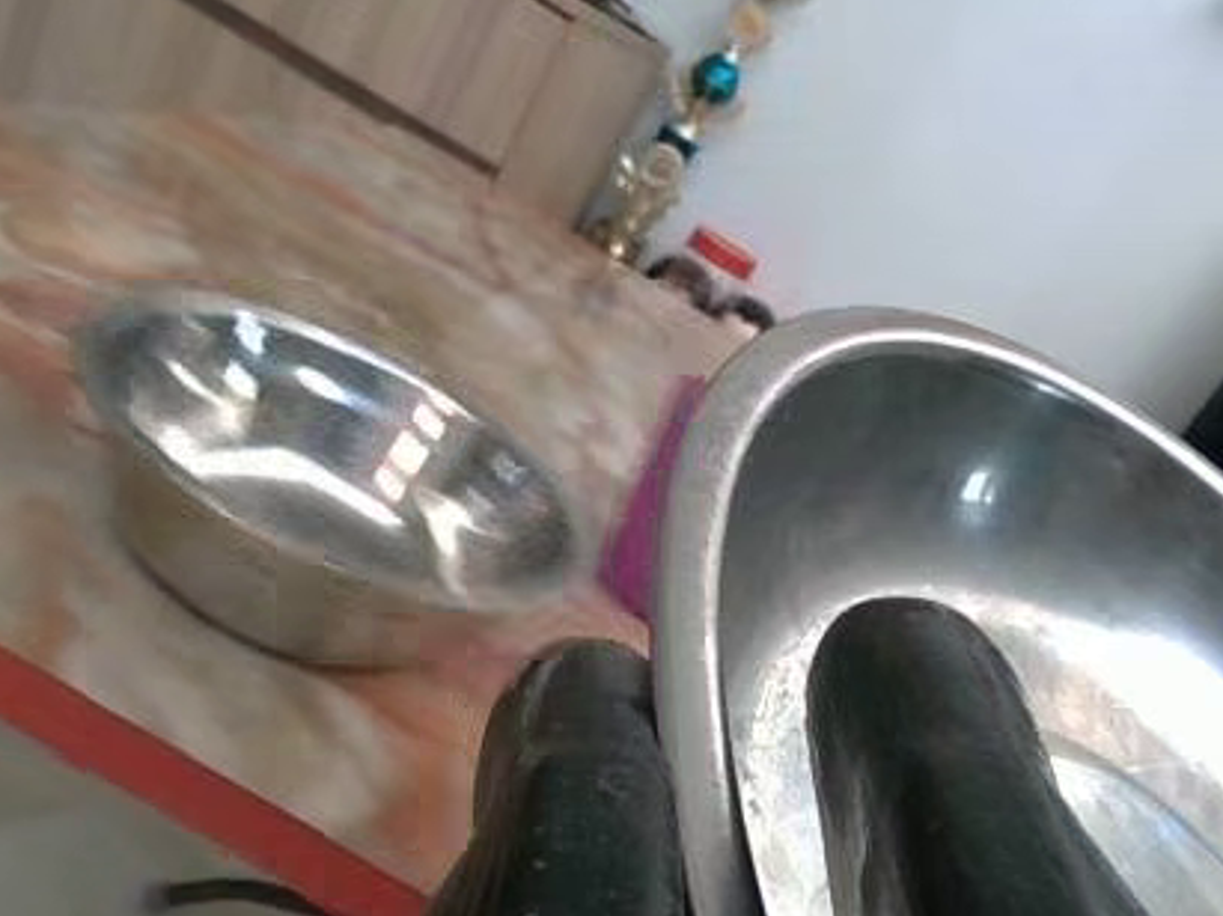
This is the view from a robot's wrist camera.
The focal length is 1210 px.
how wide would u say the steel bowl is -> 13.9 cm
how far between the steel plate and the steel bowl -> 27.8 cm
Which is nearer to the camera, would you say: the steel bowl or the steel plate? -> the steel plate
